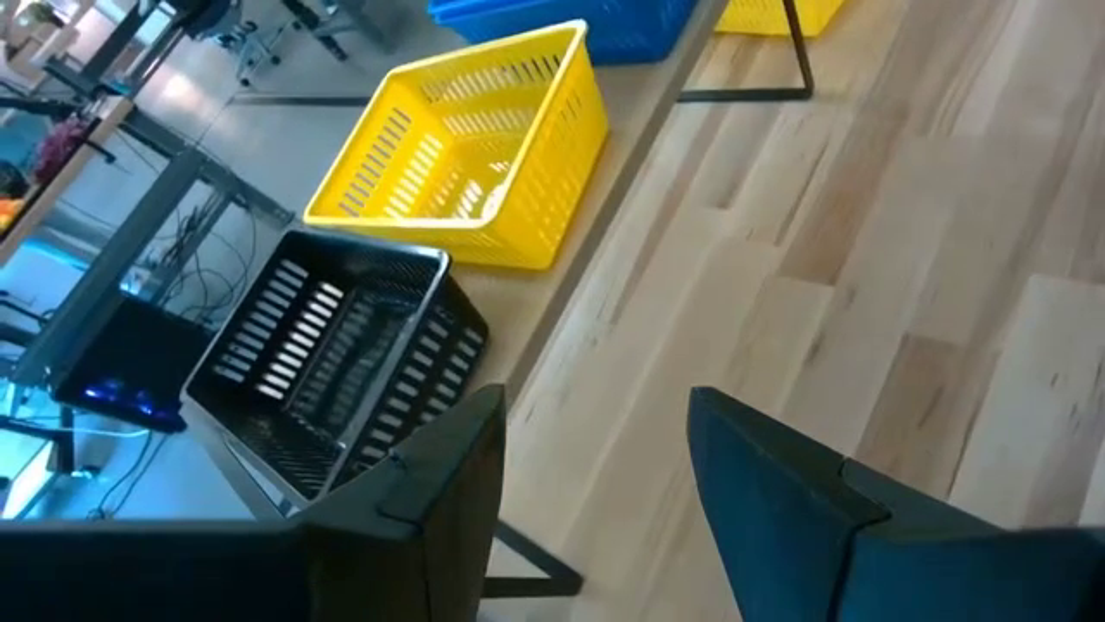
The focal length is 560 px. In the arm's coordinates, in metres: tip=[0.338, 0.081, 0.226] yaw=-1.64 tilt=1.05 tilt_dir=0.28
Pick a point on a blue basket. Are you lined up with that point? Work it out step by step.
Blue basket: at (634, 26)
Where the gripper would land, going straight down: (827, 586)
Offset right in the image ≈ 0.000 m
Offset up in the image ≈ 0.241 m
Image right, in the arm's axes = (cos(yaw), sin(yaw)) = (cos(-1.64), sin(-1.64)) = (-0.069, -0.998)
Image up, in the arm's axes = (-sin(yaw), cos(yaw)) = (0.998, -0.069)
Move = offset right · image right + offset up · image up = 0.000 · (-0.069, -0.998) + 0.241 · (0.998, -0.069) = (0.241, -0.017) m
Target = tip + move = (0.338, 0.081) + (0.241, -0.017) = (0.579, 0.064) m
Length of the move = √(0.241² + (-0.017)²) = 0.242 m
Lined up (within 0.02 m)? 0.242 ≥ 0.02, so no
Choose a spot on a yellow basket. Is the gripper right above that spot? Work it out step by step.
Yellow basket: at (461, 166)
Where the gripper would land, going straight down: (827, 586)
Offset right in the image ≈ -0.144 m
Offset up in the image ≈ 0.254 m
Image right, in the arm's axes = (cos(yaw), sin(yaw)) = (cos(-1.64), sin(-1.64)) = (-0.069, -0.998)
Image up, in the arm's axes = (-sin(yaw), cos(yaw)) = (0.998, -0.069)
Move = offset right · image right + offset up · image up = -0.144 · (-0.069, -0.998) + 0.254 · (0.998, -0.069) = (0.263, 0.126) m
Target = tip + move = (0.338, 0.081) + (0.263, 0.126) = (0.601, 0.207) m
Length of the move = √(0.263² + 0.126²) = 0.292 m
Lined up (within 0.02 m)? 0.292 ≥ 0.02, so no
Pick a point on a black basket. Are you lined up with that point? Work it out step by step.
Black basket: at (342, 355)
Where the gripper would land, going straight down: (827, 586)
Offset right in the image ≈ -0.224 m
Offset up in the image ≈ 0.130 m
Image right, in the arm's axes = (cos(yaw), sin(yaw)) = (cos(-1.64), sin(-1.64)) = (-0.069, -0.998)
Image up, in the arm's axes = (-sin(yaw), cos(yaw)) = (0.998, -0.069)
Move = offset right · image right + offset up · image up = -0.224 · (-0.069, -0.998) + 0.130 · (0.998, -0.069) = (0.145, 0.215) m
Target = tip + move = (0.338, 0.081) + (0.145, 0.215) = (0.483, 0.296) m
Length of the move = √(0.145² + 0.215²) = 0.259 m
Lined up (within 0.02 m)? 0.259 ≥ 0.02, so no
